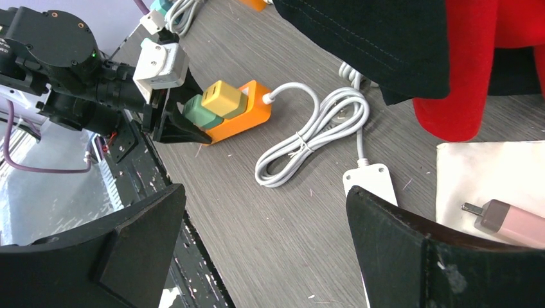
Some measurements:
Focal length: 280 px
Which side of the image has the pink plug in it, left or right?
right
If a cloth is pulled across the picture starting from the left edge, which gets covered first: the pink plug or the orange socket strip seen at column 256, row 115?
the orange socket strip
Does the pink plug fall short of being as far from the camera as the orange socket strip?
yes
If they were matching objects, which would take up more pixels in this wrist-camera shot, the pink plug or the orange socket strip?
the pink plug
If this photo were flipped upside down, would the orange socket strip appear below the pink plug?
yes
